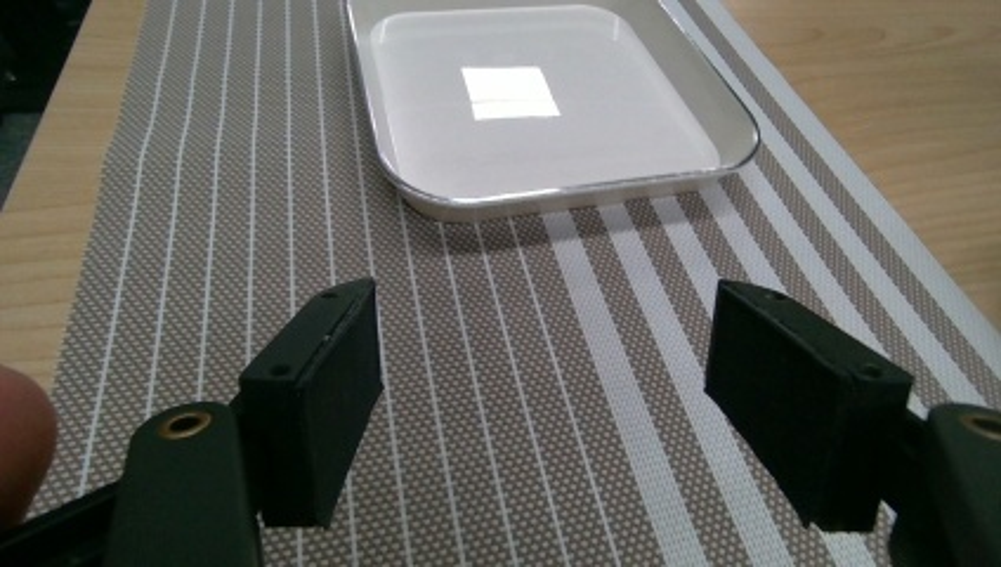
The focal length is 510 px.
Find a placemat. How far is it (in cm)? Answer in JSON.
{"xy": [496, 379], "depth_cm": 15.3}
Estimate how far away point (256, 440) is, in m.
0.066
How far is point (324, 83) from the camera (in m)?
0.218
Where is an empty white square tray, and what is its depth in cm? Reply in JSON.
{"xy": [567, 197], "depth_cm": 18.2}
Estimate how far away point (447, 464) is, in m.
0.138
